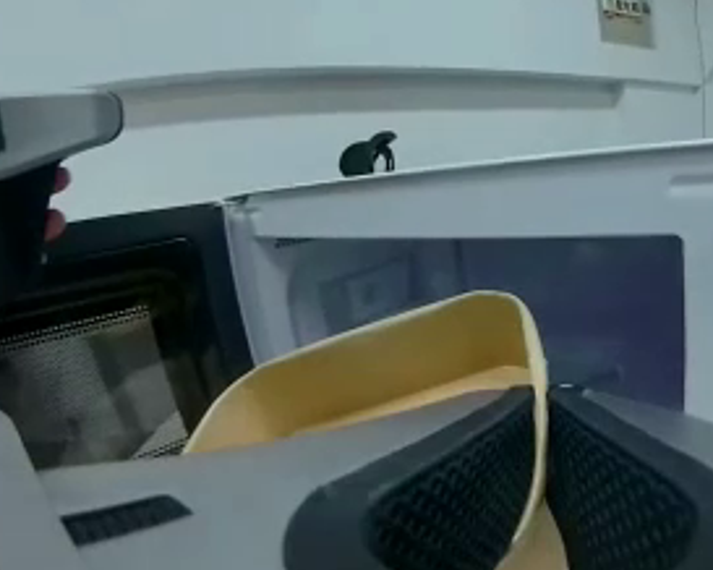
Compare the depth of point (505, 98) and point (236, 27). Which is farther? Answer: point (505, 98)
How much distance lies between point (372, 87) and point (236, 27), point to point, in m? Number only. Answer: 0.60
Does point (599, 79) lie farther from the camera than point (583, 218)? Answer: yes
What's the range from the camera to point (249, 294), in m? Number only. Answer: 0.32
